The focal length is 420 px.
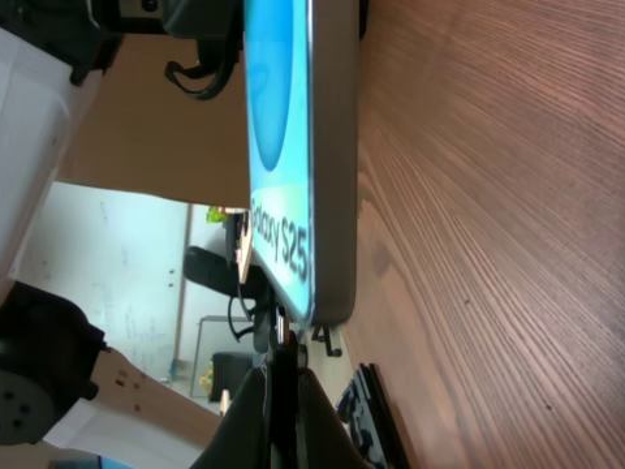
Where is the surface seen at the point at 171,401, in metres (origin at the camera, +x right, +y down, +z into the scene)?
(-0.116, 0.137, 0.338)

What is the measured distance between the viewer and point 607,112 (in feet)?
0.889

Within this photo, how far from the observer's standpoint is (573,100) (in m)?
0.295

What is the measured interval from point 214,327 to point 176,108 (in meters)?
2.258

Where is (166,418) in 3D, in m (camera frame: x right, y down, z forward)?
(-0.115, 0.145, 0.323)

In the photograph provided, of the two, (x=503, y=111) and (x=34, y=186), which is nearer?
(x=34, y=186)

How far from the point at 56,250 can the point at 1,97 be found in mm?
2387

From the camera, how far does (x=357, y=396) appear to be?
0.522m

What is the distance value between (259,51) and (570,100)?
10.87 inches

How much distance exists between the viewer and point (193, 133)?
0.708 meters

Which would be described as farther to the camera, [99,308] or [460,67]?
[99,308]

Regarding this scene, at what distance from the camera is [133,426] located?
30.2 cm

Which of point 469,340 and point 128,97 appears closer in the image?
point 469,340

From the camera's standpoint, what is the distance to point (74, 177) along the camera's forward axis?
71.0 cm

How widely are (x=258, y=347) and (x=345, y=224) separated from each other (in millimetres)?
2576

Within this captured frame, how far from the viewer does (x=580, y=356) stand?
27.3 centimetres

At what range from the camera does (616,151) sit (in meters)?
0.264
